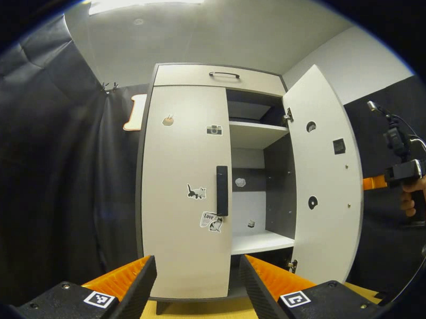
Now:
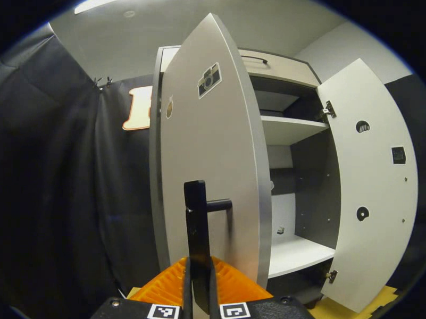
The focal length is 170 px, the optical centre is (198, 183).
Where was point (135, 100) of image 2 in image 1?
[135, 105]
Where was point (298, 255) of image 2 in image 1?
[259, 244]
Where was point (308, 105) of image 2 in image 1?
[277, 113]
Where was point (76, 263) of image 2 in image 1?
[69, 239]
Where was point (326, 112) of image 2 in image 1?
[286, 118]
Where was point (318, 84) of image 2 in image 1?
[284, 93]
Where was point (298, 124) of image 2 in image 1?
[263, 128]
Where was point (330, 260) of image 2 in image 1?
[290, 250]
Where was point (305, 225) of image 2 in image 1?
[273, 219]
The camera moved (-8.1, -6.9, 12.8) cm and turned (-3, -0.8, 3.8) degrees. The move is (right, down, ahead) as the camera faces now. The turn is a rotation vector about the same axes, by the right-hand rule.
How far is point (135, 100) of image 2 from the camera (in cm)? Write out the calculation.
In image 1: (135, 105)
Lens distortion: too large to triangulate
Depth ~ 80.3 cm
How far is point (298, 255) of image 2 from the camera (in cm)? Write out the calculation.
In image 1: (259, 244)
Lens distortion: too large to triangulate
Depth ~ 44.4 cm
